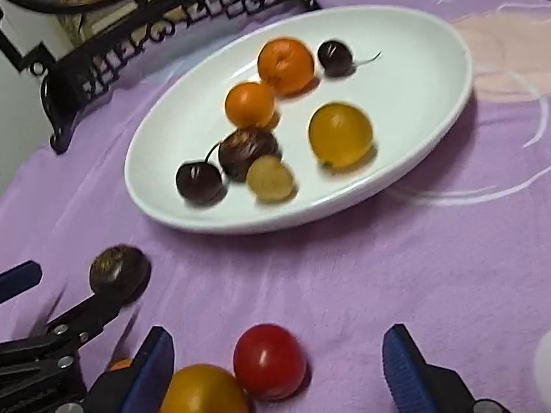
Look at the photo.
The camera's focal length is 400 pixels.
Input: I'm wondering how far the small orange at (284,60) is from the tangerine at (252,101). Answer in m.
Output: 0.043 meters
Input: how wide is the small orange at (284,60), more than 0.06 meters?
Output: Nope
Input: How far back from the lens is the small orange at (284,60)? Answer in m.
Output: 0.280 meters
